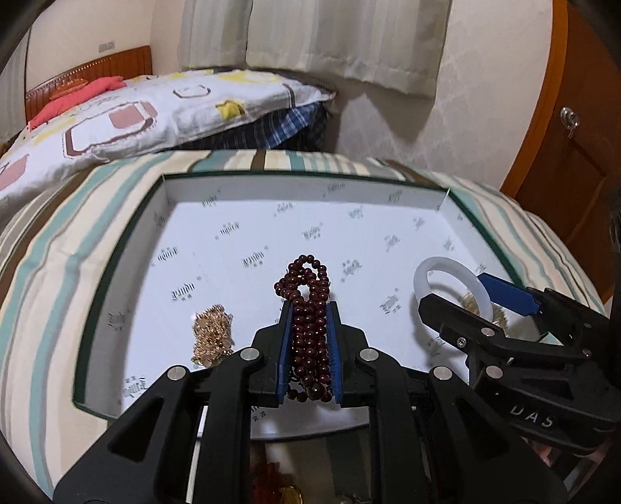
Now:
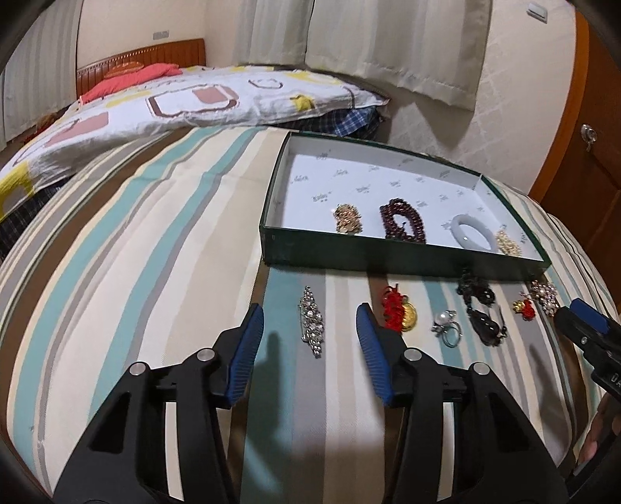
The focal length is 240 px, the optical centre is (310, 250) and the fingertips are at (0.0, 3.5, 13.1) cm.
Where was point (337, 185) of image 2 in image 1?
[217, 256]
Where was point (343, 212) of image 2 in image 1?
[204, 325]
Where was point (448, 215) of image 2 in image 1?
[398, 277]
